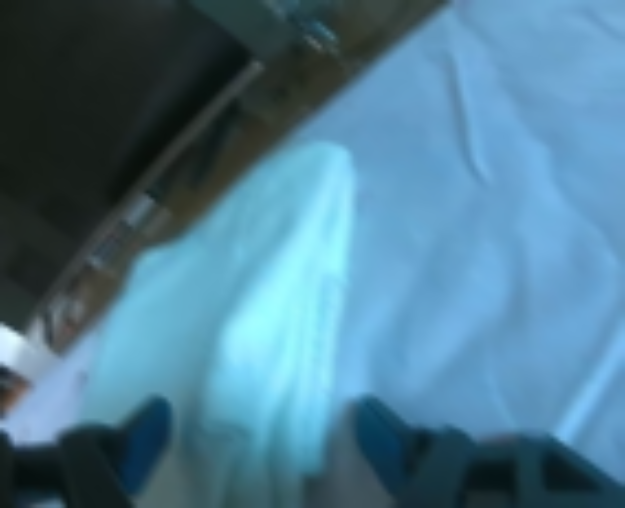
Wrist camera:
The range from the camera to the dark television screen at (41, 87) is 72.2 centimeters.
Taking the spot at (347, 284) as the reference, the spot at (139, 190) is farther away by 72.6 centimeters.
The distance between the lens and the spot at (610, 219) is 11.3 centimeters.
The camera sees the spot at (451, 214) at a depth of 16.6 centimeters.
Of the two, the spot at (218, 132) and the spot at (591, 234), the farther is the spot at (218, 132).
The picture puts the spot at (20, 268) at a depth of 106.4 centimeters.
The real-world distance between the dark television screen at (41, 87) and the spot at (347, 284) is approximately 81.4 centimeters.
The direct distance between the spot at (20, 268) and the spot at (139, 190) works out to 47.8 centimeters.
